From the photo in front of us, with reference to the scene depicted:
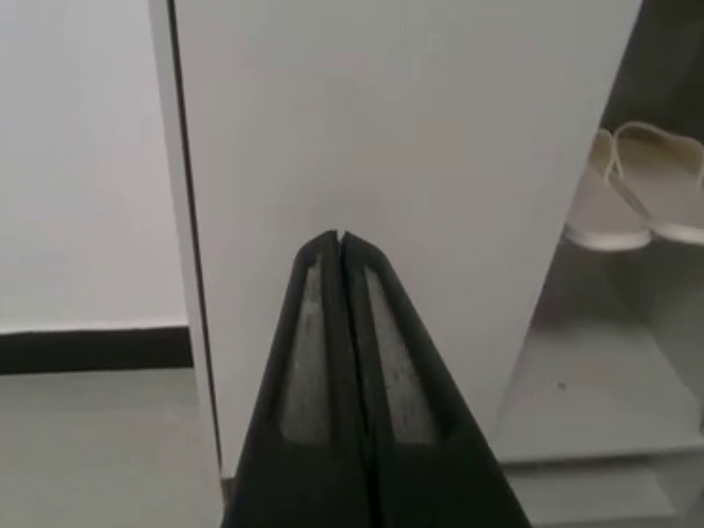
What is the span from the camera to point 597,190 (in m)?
0.502

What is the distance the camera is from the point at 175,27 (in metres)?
0.264

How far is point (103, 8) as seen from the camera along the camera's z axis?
497 millimetres

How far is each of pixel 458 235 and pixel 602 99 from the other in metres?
0.101

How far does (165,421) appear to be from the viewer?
689mm

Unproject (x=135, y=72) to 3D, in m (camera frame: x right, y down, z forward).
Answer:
(-0.191, -0.168, 0.533)

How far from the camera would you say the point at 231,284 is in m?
0.355

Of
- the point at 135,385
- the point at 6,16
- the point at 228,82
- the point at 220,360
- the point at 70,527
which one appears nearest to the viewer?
the point at 228,82

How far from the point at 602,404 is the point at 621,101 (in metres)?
0.291

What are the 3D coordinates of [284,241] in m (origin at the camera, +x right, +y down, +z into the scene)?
(-0.038, -0.013, 0.344)

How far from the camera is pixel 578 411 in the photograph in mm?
594

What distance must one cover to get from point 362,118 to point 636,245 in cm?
24.5

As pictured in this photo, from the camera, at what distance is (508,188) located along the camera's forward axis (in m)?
0.352

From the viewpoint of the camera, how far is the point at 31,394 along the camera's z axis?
2.286 feet

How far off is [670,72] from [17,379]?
777 millimetres

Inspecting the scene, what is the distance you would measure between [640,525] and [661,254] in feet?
0.915

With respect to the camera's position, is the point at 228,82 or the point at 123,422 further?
the point at 123,422

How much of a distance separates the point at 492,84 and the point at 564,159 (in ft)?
0.218

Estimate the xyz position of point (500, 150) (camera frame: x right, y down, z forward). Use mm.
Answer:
(77, -59, 336)

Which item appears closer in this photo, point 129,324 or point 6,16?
point 6,16

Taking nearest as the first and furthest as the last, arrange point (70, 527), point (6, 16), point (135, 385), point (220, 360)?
point (220, 360) < point (6, 16) < point (70, 527) < point (135, 385)

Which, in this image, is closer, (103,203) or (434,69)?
(434,69)

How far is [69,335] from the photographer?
27.22 inches
